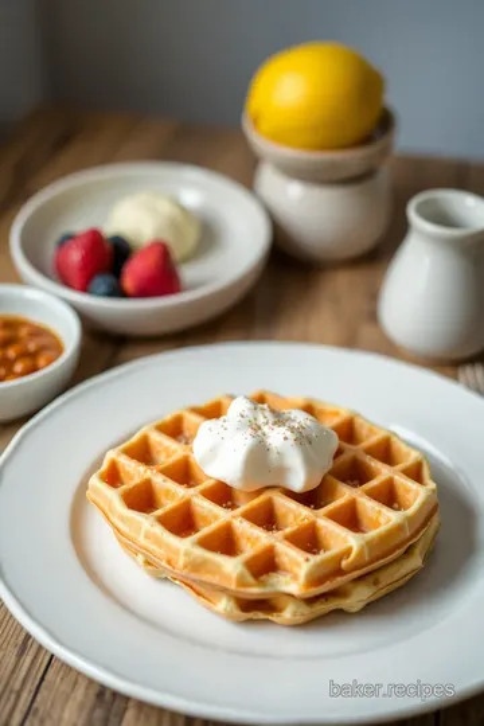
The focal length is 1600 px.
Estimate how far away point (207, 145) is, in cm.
116.6
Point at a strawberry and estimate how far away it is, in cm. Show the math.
Location: (82, 258)
Edge pixels: (62, 280), (104, 238)
Size in pixels = sqrt((104 - 62)^2 + (280 - 238)^2) = 59 px
True size: about 3.5 cm
Depth = focal length * true size / size in pixels = 1600 * 3.5 / 59 = 94.9 cm
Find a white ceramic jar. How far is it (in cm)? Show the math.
Location: (326, 194)
Edge pixels: (254, 182), (391, 206)
Size in pixels = sqrt((391 - 254)^2 + (206 - 182)^2) = 139 px
True size: about 8.6 cm
Depth = focal length * true size / size in pixels = 1600 * 8.6 / 139 = 99.0 cm
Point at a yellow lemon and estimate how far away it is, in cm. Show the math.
Location: (316, 97)
Edge pixels: (246, 101), (383, 92)
Size in pixels = sqrt((383 - 246)^2 + (101 - 92)^2) = 137 px
True size: about 8.2 cm
Depth = focal length * true size / size in pixels = 1600 * 8.2 / 137 = 95.8 cm
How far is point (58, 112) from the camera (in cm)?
120.5
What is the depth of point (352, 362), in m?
0.890
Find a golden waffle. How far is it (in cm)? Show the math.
Location: (276, 518)
Edge pixels: (90, 499), (434, 510)
Size in pixels = sqrt((434 - 90)^2 + (510 - 499)^2) = 344 px
True size: about 16.5 cm
Depth = focal length * true size / size in pixels = 1600 * 16.5 / 344 = 76.7 cm
